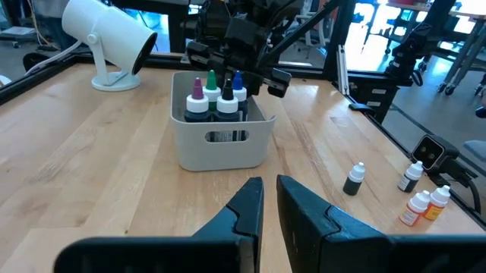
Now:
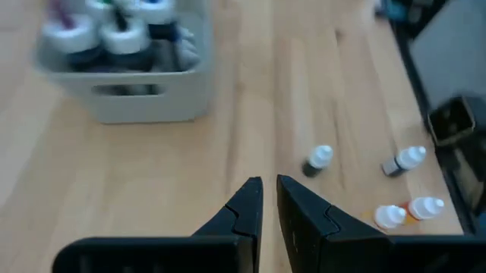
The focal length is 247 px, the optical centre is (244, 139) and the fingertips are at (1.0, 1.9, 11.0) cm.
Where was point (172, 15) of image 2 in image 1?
[243, 98]
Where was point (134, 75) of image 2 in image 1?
[231, 123]
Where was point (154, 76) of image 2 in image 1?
[245, 124]
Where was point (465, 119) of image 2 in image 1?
[437, 148]
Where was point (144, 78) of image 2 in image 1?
[239, 125]
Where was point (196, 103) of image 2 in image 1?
[262, 150]
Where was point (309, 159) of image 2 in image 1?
[349, 175]
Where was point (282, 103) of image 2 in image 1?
[313, 155]
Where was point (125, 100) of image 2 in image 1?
[219, 146]
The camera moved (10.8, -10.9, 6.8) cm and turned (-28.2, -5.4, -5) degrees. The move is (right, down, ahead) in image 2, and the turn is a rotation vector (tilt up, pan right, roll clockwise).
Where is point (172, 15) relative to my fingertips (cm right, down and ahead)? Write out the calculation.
Same point in image 1: (243, 98)
Lens distortion: small
With the camera's turn undone = (243, 98) rotated by (28.2, 5.4, 5) degrees = (280, -51)
Shift in x = 280 − 172 = 108 px
Pixels from centre = 280 − 244 = 36 px
Depth = (focal length × move right − pixels from centre × move ahead) ÷ shift = (247 × 10.8 − 36 × 6.8) ÷ 108 = (2667.6 − 244.8) ÷ 108 = 2422.8 ÷ 108 = 22.4 cm
Right of the camera = (x − centre x) × depth ÷ focal length = (172 − 244) × 22.4 ÷ 247 = -6.5 cm
Down from the camera = (y − centre y) × depth ÷ focal length = (15 − 139) × 22.4 ÷ 247 = -11.2 cm
From the fingertips = (right, down, depth) − fingertips = (-6.5, -11.2, 22.4) − (1.0, 1.9, 11.0) = (-7.5, -13.1, 11.4) cm
Between the fingers? no
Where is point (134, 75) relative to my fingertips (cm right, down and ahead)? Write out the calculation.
Same point in image 1: (231, 123)
Lens distortion: small
With the camera's turn undone = (231, 123) rotated by (28.2, 5.4, 5) degrees = (262, -15)
Shift in x = 262 − 134 = 128 px
Pixels from centre = 262 − 244 = 18 px
Depth = (focal length × move right − pixels from centre × move ahead) ÷ shift = (247 × 10.8 − 18 × 6.8) ÷ 128 = (2667.6 − 122.4) ÷ 128 = 2545.2 ÷ 128 = 19.9 cm
Right of the camera = (x − centre x) × depth ÷ focal length = (134 − 244) × 19.9 ÷ 247 = -8.9 cm
Down from the camera = (y − centre y) × depth ÷ focal length = (75 − 139) × 19.9 ÷ 247 = -5.2 cm
From the fingertips = (right, down, depth) − fingertips = (-8.9, -5.2, 19.9) − (1.0, 1.9, 11.0) = (-9.9, -7.1, 8.9) cm
Between the fingers? no
